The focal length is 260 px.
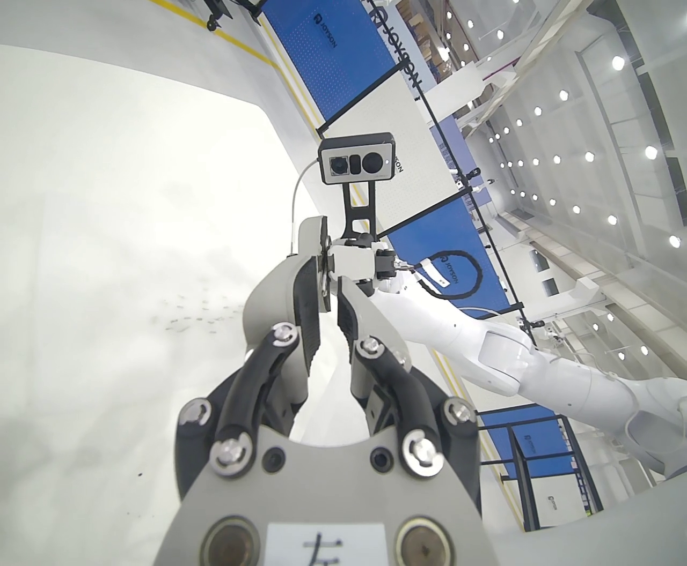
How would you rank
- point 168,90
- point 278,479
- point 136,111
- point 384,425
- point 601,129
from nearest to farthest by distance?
point 278,479 → point 384,425 → point 136,111 → point 168,90 → point 601,129

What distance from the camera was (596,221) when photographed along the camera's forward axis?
4.891 m

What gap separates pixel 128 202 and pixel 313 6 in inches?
131.11

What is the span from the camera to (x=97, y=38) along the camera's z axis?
1.004 m

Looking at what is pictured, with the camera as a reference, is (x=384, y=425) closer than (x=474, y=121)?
Yes

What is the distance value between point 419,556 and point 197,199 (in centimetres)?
42.2

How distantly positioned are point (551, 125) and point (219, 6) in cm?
625.0

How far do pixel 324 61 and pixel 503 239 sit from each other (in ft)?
18.379

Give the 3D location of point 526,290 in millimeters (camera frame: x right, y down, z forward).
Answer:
(4396, 167, 5705)

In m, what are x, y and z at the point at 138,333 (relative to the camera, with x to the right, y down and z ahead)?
(-0.195, 0.050, 0.248)

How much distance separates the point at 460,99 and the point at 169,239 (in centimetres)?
614.8

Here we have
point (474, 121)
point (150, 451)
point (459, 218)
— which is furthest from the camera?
point (474, 121)

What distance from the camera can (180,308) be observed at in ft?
0.956

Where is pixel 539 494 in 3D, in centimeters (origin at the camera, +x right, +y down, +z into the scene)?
(284.7, 294.0, 324.2)

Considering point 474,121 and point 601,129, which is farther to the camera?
point 474,121

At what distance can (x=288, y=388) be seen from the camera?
89 millimetres

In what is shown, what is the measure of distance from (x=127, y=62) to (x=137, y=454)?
66.45 inches

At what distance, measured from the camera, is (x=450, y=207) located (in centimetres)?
267.3

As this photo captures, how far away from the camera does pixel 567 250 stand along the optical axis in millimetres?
5513

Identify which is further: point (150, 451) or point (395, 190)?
point (395, 190)

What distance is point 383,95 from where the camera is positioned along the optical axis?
2.459 metres

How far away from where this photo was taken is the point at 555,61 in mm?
4040

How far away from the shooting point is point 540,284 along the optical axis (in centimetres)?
558.3
